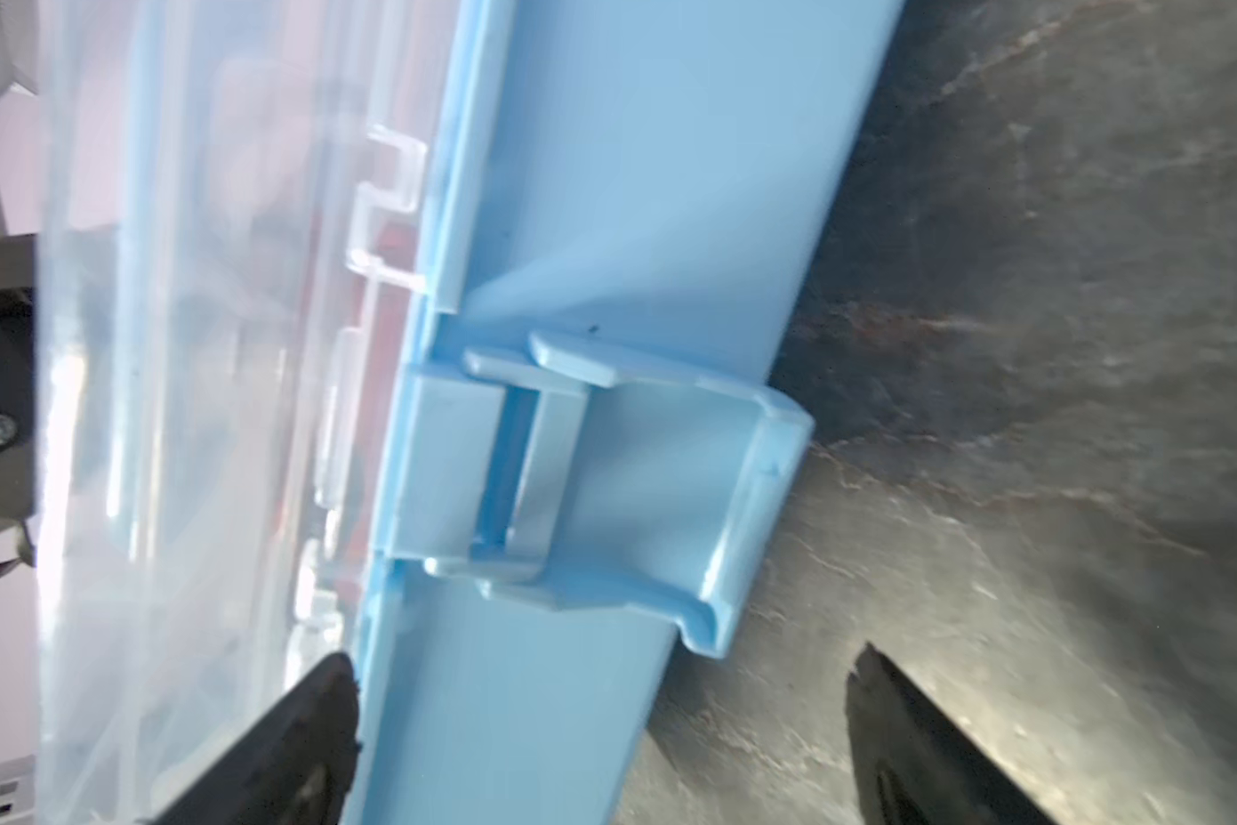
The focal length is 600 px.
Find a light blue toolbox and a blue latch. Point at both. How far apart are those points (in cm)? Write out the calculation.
Light blue toolbox: pixel (454, 92), depth ≈ 8.3 cm
Blue latch: pixel (597, 470), depth ≈ 10.0 cm
Offset in the image plane ≈ 5.5 cm
Depth offset = 10.0 - 8.3 = 1.7 cm
Total distance = sqrt(offset in the image plane^2 + depth offset^2) = sqrt(5.5^2 + 1.7^2) = 5.8 cm
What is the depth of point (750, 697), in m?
0.163
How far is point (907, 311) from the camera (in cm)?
13.3
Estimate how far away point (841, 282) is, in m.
0.148
